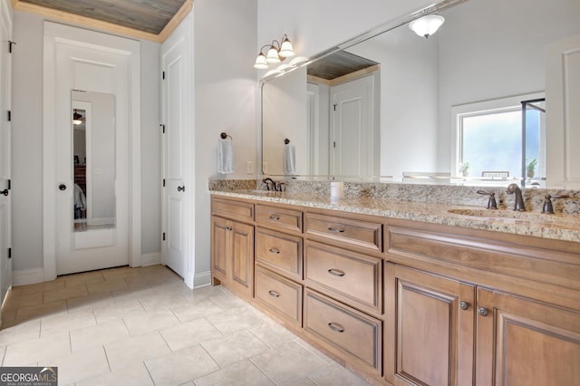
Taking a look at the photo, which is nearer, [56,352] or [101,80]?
[56,352]

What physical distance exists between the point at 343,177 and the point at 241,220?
845 mm

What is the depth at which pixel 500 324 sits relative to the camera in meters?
1.06

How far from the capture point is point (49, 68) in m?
3.10

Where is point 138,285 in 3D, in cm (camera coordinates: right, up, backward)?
(-141, -86, -299)

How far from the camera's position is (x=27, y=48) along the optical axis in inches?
118

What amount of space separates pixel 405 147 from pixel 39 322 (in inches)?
107

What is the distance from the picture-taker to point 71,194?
3266 millimetres

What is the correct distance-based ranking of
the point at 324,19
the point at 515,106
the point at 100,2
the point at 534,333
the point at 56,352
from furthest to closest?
the point at 100,2 > the point at 324,19 > the point at 56,352 > the point at 515,106 > the point at 534,333

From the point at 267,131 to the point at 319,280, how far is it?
1808 millimetres

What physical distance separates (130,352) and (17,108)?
2.56m

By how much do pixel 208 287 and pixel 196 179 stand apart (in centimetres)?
99

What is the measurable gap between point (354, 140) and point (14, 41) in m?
3.21

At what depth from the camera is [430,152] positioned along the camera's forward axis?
1.84 m

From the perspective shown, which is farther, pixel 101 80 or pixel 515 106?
pixel 101 80

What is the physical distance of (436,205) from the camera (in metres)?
1.72

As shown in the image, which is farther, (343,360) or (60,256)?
(60,256)

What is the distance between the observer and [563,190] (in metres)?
1.40

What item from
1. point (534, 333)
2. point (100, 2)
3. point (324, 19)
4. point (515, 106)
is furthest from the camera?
point (100, 2)

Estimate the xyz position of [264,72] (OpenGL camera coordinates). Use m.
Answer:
(-0.26, 1.20, -3.21)

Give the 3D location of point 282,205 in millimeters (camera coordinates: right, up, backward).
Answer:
(-48, -77, -2029)

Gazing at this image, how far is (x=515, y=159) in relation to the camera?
5.01 ft

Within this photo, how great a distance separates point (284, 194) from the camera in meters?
2.48
